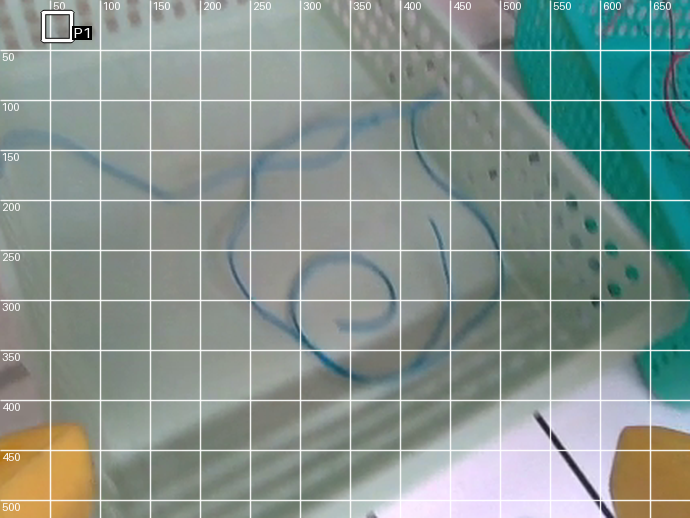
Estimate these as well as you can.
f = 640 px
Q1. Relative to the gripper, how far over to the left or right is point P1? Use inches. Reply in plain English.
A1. Roughly 6.9 inches to the left.

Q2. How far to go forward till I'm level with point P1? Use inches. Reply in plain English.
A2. 12.7 inches ahead.

